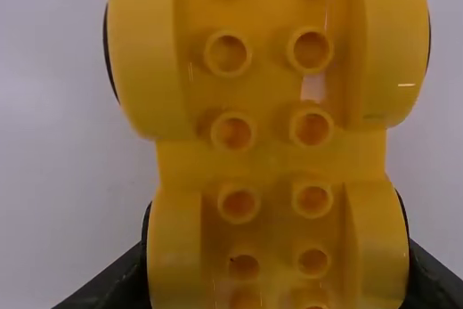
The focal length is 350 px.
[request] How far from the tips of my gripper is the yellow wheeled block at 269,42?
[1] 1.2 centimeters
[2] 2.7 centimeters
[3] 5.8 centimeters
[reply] 3
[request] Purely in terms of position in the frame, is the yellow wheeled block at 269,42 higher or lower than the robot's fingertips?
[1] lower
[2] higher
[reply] 2
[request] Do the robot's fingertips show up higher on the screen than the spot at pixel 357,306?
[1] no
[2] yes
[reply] 2
